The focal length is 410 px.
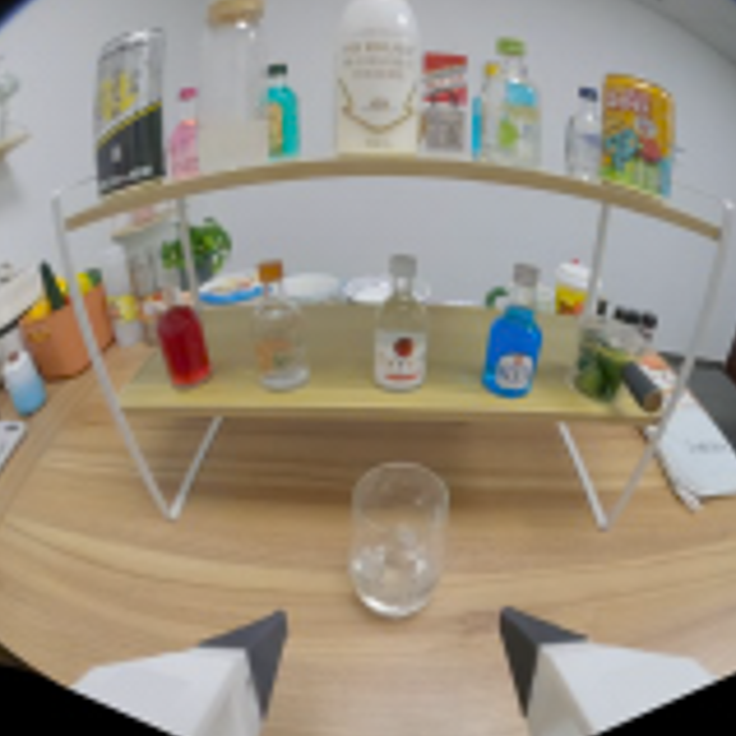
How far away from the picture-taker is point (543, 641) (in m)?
0.081

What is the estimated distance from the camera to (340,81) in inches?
7.66

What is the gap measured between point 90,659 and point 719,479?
77.2cm

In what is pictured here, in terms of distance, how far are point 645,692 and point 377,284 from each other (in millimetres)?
732

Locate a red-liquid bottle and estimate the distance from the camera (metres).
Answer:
(182, 340), 0.294 metres

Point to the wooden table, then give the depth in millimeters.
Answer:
[145,576], 320 millimeters

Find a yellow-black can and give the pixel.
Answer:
(131,113)

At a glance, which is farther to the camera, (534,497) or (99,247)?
(99,247)

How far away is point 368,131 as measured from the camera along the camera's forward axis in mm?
206

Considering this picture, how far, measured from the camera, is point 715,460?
40.6 cm

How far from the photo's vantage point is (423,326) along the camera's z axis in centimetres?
28.3

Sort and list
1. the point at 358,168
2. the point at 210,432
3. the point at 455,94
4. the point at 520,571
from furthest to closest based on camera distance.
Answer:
1. the point at 455,94
2. the point at 210,432
3. the point at 520,571
4. the point at 358,168

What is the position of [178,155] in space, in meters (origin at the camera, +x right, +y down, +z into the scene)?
(-0.173, -0.203, 0.303)

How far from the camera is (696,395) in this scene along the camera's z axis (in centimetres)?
186.2

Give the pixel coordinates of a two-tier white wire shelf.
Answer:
(386, 395)

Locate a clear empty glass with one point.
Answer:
[400, 539]

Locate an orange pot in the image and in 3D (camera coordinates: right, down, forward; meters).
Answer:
[57, 335], at (-0.595, -0.088, 0.604)

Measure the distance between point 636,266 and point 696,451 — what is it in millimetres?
2001

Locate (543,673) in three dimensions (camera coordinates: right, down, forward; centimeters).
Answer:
(4.4, 7.5, 7.2)

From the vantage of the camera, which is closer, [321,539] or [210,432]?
[321,539]

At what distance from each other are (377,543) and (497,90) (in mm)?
293

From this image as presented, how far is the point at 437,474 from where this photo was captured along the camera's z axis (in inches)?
17.40

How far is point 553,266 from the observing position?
2010 mm
